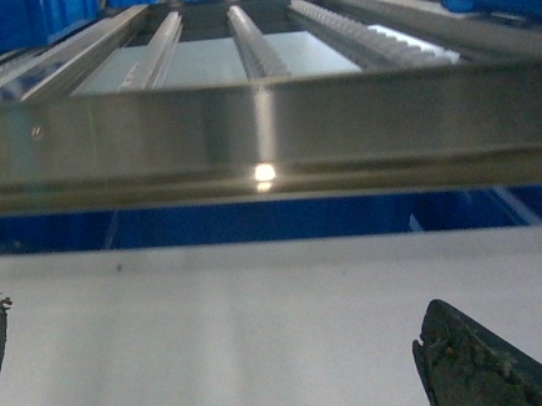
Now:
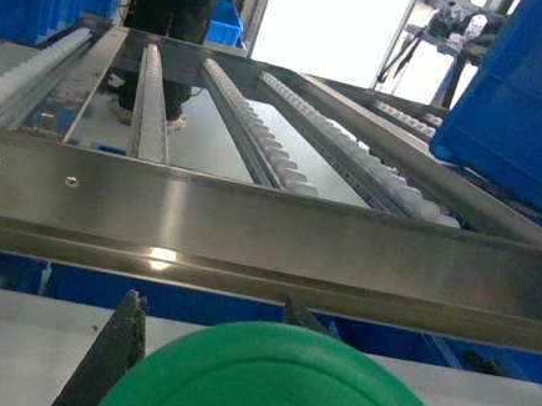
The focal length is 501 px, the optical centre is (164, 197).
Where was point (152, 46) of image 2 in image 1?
[172, 13]
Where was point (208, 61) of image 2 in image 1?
[232, 9]
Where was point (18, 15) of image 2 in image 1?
[25, 23]
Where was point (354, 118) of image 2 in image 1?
[380, 9]
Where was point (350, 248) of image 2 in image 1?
[318, 119]
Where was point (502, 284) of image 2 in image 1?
[510, 111]
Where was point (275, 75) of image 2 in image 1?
out of view
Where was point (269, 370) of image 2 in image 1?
on the gripper
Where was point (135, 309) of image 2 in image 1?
on the gripper
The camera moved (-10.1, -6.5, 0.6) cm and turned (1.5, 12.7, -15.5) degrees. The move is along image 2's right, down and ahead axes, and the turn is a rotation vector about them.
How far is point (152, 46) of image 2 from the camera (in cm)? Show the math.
Match in image 1: (172, 13)
Lens distortion: small
Corrected for the turn = (172, 13) rotated by (-1.5, -12.7, 15.5) degrees = (109, 20)
Disparity in x = 109 − 152 = -43 px
Pixels from centre = 109 − 164 = -55 px
Depth = (focal length × move right − pixels from centre × move ahead) ÷ disparity = (501 × (-10.1) − (-55) × 0.6) ÷ (-43) = (-5060.1 − (-33)) ÷ (-43) = -5027.1 ÷ (-43) = 116.9 cm
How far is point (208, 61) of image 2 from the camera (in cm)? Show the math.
Match in image 1: (232, 9)
Lens distortion: small
Corrected for the turn = (232, 9) rotated by (-1.5, -12.7, 15.5) degrees = (167, 36)
Disparity in x = 167 − 208 = -41 px
Pixels from centre = 167 − 164 = 3 px
Depth = (focal length × move right − pixels from centre × move ahead) ÷ disparity = (501 × (-10.1) − 3 × 0.6) ÷ (-41) = (-5060.1 − 1.8) ÷ (-41) = -5061.9 ÷ (-41) = 123.5 cm
